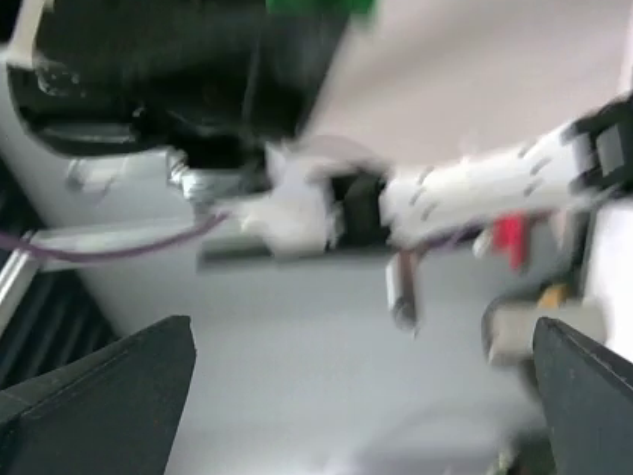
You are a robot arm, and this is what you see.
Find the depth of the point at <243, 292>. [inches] 108.6
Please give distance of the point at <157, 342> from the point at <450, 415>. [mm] 3033
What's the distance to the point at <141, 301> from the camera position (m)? 2.827
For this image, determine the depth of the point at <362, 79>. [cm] 79.4
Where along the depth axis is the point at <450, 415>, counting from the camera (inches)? 115.9
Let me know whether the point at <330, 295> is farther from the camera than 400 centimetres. No.
